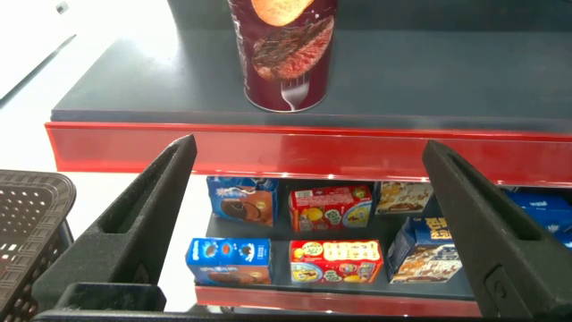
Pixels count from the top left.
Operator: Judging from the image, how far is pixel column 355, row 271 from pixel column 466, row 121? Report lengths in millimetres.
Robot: 316 mm.
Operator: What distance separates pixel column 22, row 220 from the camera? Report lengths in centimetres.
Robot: 25 cm.
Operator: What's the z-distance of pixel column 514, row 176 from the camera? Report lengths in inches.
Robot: 8 in.
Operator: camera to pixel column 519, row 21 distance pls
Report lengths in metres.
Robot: 0.27 m.
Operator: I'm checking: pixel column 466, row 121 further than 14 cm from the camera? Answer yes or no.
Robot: Yes.
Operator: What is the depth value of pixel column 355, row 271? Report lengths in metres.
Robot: 0.44 m.
